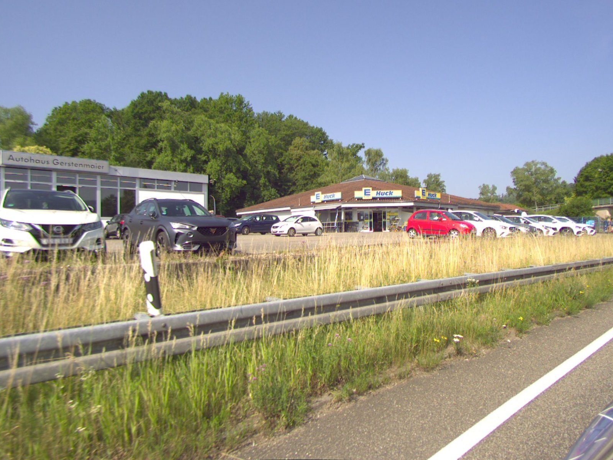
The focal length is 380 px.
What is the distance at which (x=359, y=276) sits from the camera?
6.43m

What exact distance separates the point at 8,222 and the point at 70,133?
8255cm

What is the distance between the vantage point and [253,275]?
6.45 metres

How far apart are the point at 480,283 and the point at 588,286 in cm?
338

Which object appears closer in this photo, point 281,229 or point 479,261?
point 479,261

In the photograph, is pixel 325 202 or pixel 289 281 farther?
pixel 325 202

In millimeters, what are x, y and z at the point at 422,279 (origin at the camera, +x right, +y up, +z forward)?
(1722, -710, 5692)

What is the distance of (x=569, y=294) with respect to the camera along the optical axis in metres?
6.93

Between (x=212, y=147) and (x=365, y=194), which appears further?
(x=212, y=147)

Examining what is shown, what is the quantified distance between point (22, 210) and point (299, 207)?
124 feet

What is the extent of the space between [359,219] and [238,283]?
38957 millimetres

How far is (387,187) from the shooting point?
46181 millimetres

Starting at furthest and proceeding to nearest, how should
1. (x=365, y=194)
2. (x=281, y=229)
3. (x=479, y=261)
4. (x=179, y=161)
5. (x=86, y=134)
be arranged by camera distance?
(x=86, y=134), (x=179, y=161), (x=365, y=194), (x=281, y=229), (x=479, y=261)

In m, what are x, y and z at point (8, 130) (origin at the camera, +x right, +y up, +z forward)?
(-51.06, 16.45, 64.68)

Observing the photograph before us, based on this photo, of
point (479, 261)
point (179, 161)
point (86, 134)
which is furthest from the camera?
point (86, 134)

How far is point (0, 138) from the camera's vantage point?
2568 inches

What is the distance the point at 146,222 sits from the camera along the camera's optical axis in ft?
31.5

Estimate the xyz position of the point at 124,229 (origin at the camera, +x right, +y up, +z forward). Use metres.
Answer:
(-5.35, 0.03, 11.16)

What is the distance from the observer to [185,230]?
28.1ft

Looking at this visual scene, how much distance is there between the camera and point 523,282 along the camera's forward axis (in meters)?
6.67

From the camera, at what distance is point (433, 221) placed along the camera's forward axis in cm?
1933

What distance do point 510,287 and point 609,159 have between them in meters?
87.8

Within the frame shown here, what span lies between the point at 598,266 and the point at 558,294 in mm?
3396
